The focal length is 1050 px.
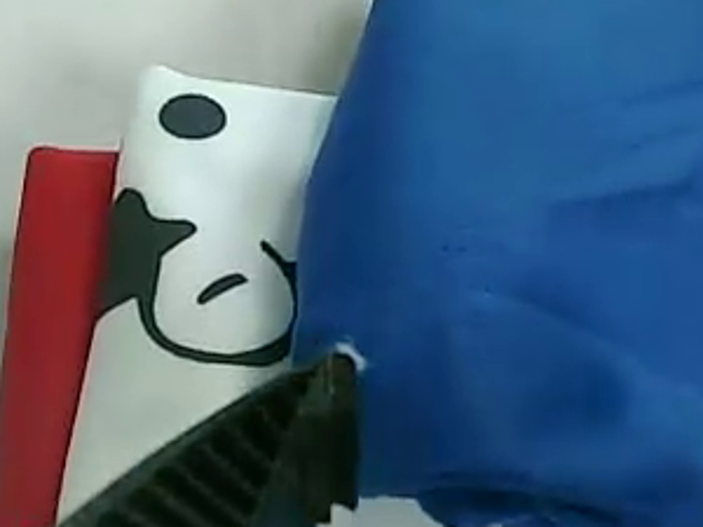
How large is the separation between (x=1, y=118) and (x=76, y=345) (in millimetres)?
74

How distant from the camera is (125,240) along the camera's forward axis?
0.618ft

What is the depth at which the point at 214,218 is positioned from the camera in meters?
0.188

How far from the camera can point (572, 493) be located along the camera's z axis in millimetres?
164

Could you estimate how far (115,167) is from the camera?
0.199 meters

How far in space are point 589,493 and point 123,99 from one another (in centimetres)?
14.2

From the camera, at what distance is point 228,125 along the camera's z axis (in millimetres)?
192

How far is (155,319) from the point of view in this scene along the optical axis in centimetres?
18.6

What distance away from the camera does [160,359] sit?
185 millimetres

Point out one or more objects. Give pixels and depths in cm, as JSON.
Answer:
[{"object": "red shirt", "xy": [43, 359], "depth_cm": 19.6}, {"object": "white shirt", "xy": [195, 265], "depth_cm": 18.7}]

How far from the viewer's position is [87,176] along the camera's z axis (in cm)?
20.0

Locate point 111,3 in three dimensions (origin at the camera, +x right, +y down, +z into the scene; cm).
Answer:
(-5.6, -6.1, 25.0)

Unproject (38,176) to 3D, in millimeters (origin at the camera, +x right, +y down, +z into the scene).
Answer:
(-58, -16, 201)
